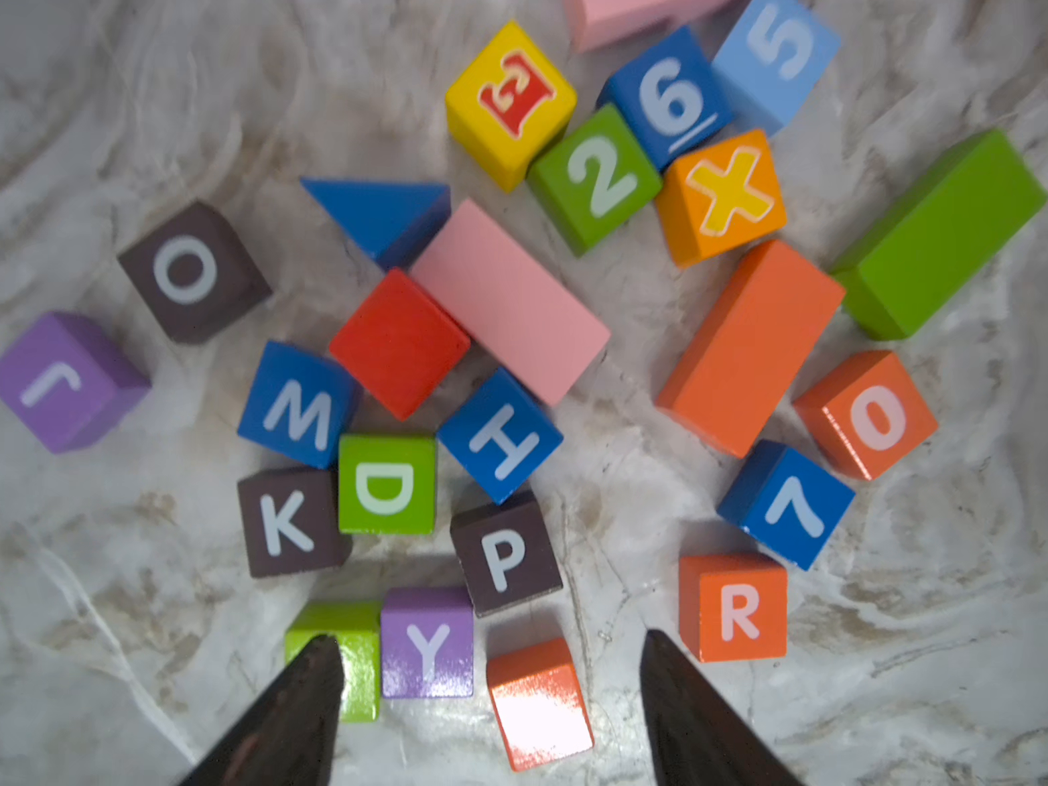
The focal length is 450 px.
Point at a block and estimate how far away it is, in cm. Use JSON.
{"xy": [540, 705], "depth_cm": 14.8}
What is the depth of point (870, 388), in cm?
14.3
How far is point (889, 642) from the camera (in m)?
0.165
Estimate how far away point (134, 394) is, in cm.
14.4
